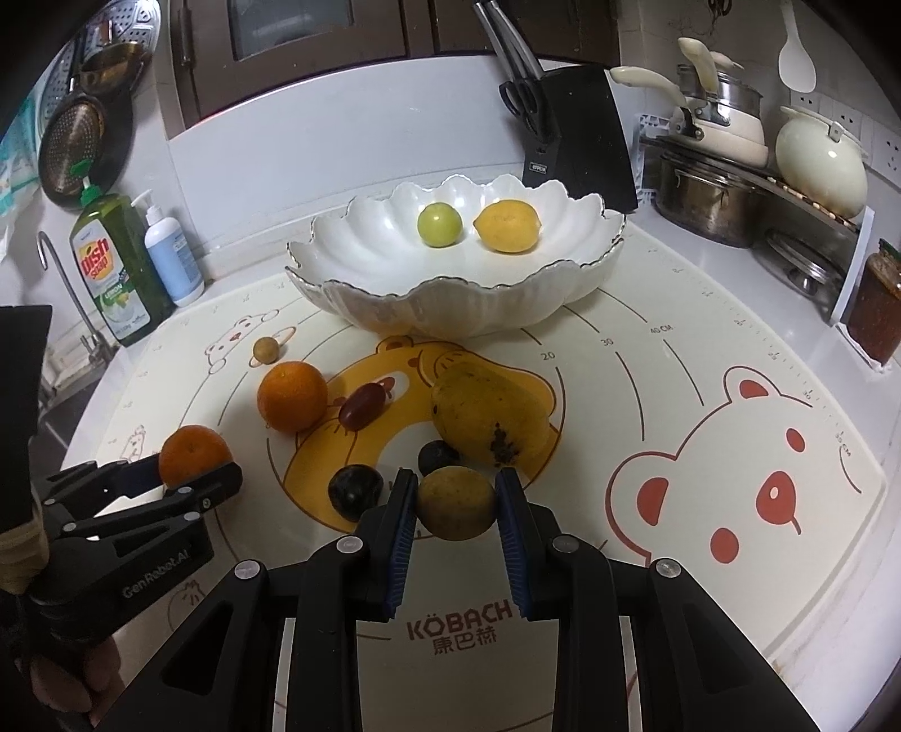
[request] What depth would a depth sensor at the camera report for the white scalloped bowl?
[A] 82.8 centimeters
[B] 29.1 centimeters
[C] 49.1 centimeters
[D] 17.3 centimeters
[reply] D
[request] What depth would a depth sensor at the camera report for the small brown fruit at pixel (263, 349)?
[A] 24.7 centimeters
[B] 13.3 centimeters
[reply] A
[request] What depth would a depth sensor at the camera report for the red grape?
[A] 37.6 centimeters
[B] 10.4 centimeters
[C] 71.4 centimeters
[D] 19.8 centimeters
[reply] D
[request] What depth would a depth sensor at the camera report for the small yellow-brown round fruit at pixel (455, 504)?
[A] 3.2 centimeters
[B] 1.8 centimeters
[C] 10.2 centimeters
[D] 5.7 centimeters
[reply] C
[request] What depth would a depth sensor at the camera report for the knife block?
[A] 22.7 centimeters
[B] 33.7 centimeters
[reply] B
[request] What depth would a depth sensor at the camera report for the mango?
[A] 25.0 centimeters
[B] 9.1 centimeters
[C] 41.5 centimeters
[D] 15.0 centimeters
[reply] D
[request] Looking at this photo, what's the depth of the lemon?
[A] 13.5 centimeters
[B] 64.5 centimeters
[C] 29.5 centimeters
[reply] C
